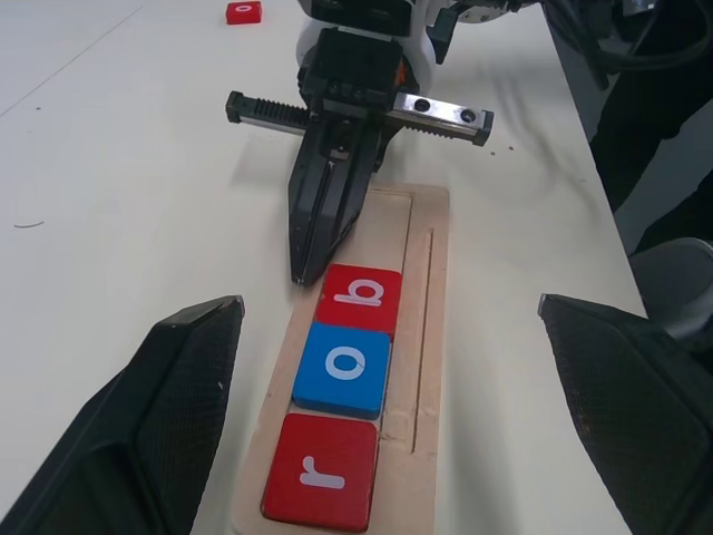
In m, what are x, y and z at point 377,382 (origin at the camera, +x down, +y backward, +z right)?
(0.038, -0.150, 0.006)

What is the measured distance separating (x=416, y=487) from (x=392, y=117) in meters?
0.140

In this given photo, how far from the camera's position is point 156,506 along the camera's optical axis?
63mm

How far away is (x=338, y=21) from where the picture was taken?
0.606 feet

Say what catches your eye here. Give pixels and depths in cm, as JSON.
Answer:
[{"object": "wooden tray", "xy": [429, 291], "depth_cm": 18.4}]

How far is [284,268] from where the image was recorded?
0.687 feet

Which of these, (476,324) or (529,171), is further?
(529,171)

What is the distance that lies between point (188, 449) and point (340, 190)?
0.128 m

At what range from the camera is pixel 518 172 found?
0.253m

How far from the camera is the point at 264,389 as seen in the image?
0.563 ft

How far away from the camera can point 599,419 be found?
7.9 cm

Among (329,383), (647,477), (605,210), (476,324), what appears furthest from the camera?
(605,210)

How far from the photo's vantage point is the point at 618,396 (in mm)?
74

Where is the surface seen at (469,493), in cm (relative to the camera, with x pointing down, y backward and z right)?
(7.4, -14.4, 3.7)

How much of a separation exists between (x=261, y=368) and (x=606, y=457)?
130mm

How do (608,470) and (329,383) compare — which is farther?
(329,383)

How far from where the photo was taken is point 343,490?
0.128 m

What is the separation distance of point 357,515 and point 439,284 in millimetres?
95
